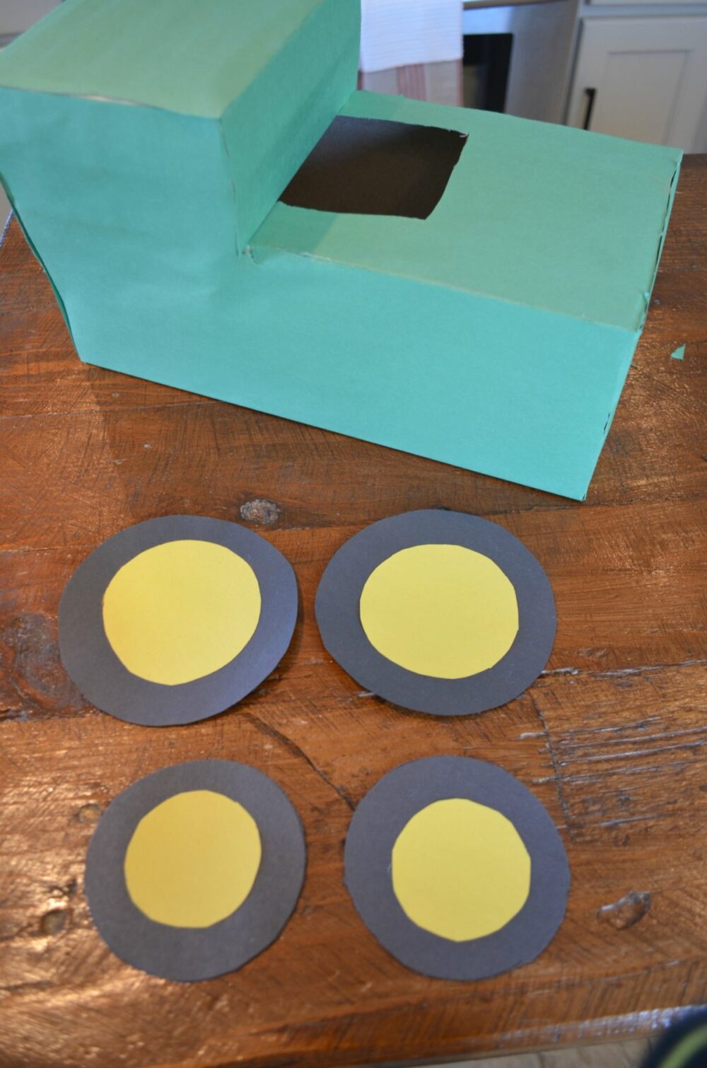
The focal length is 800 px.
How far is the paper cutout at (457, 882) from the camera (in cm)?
38.2
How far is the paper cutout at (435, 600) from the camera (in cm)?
46.3
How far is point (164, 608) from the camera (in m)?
0.462
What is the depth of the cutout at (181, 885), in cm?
38.4
